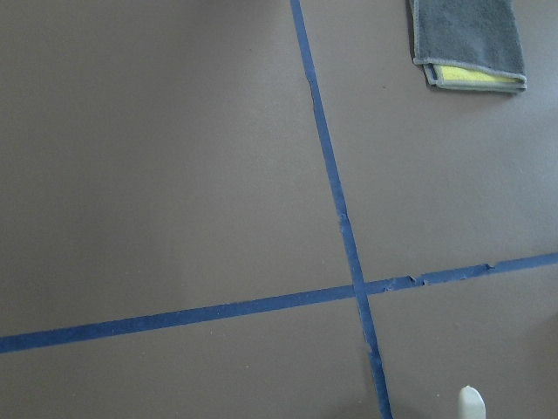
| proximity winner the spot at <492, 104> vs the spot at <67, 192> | The spot at <67, 192> |
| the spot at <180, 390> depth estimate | 271 millimetres |
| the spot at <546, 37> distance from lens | 472 millimetres |
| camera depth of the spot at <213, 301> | 293 millimetres |
